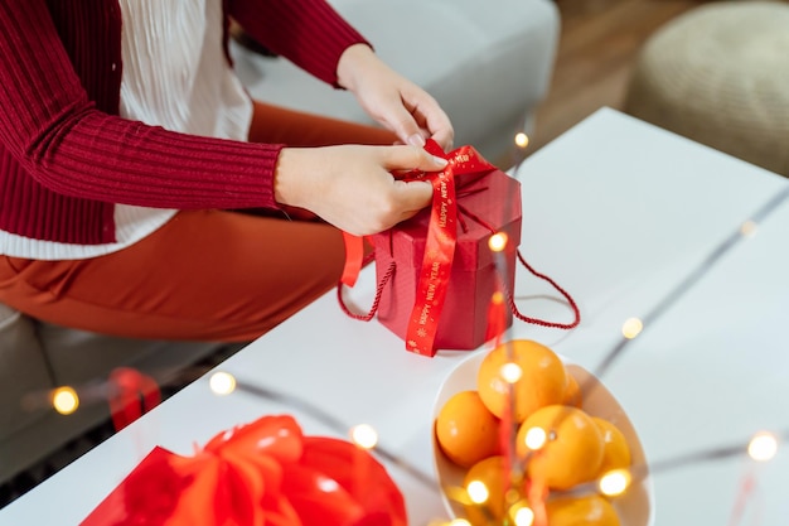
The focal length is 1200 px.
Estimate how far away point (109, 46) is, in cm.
106.5
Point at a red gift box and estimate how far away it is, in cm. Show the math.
Location: (451, 260)
Endpoints: (408, 348), (494, 167)
Size in pixels = sqrt((494 - 408)^2 + (348 - 167)^2) = 200 px
Real size: about 16.5 cm
Depth = focal length * real size / size in pixels = 1200 * 16.5 / 200 = 99.0 cm
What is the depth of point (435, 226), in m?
0.947
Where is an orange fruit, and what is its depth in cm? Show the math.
Location: (529, 382)
Endpoints: (477, 385), (565, 372)
Size in pixels = sqrt((565 - 477)^2 + (385 - 372)^2) = 89 px
Real size: about 6.7 cm
Depth = focal length * real size / size in pixels = 1200 * 6.7 / 89 = 90.3 cm
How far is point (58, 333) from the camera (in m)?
1.258
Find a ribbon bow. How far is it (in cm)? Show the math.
Location: (435, 244)
Endpoints: (407, 347), (458, 148)
Size in pixels = sqrt((458 - 407)^2 + (347 - 148)^2) = 205 px
Real size: about 16.6 cm
Depth = focal length * real size / size in pixels = 1200 * 16.6 / 205 = 97.2 cm
